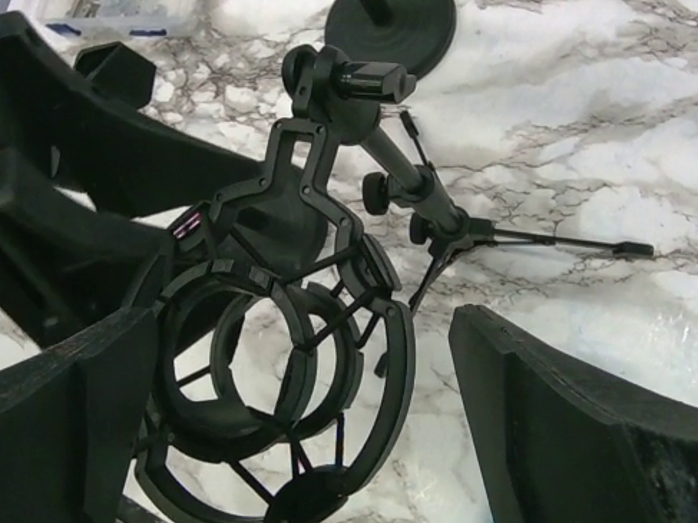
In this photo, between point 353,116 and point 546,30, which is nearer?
point 353,116

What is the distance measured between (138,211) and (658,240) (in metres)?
0.319

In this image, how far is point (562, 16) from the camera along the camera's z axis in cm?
41.4

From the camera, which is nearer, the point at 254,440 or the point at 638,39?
the point at 254,440

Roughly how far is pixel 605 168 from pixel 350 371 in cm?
30.2

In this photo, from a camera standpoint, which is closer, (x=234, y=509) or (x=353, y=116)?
(x=353, y=116)

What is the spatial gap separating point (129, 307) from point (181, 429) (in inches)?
1.49

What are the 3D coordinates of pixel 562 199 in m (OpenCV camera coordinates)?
(0.148, -0.043, 0.394)

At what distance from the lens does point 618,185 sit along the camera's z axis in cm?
38.3

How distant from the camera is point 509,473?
104 mm

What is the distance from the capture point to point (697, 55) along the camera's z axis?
1.239 feet

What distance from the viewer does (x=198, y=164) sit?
0.249 metres

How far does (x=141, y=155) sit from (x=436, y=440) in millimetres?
280

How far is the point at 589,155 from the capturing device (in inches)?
15.44

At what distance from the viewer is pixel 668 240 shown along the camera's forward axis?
367 mm

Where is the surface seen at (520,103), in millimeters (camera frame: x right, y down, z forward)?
(126, -116, 415)

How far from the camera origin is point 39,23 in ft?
2.000
